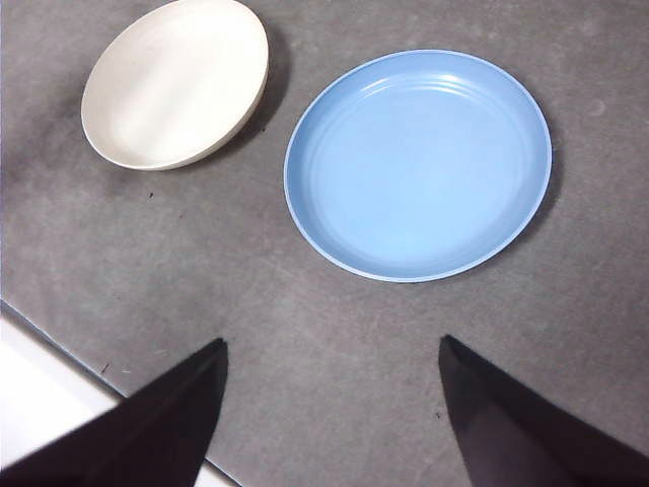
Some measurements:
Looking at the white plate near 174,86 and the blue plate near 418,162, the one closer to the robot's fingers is the blue plate.
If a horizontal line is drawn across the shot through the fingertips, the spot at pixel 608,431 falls below it.
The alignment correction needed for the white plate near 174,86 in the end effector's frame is 16.0 cm left and 5.0 cm up.
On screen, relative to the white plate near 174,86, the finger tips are lower.
